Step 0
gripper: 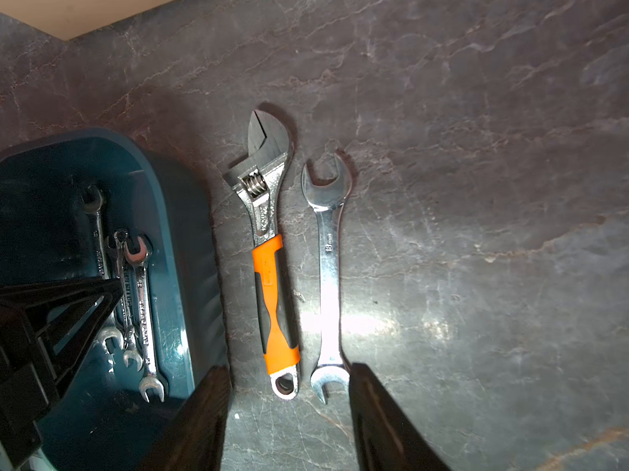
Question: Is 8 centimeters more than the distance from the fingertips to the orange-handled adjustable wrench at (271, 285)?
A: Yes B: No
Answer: B: No

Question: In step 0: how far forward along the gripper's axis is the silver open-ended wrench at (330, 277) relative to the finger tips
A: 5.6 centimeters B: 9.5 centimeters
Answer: B: 9.5 centimeters

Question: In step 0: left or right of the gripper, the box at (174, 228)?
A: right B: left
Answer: B: left

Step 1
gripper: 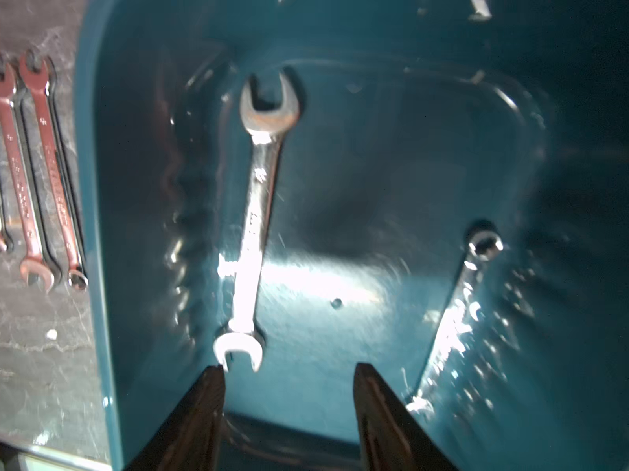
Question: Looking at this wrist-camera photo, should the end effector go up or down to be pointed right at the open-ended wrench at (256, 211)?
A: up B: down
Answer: A: up

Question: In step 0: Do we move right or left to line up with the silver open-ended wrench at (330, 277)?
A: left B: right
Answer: B: right

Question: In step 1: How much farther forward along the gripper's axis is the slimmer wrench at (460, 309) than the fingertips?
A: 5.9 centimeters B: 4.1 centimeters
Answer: B: 4.1 centimeters

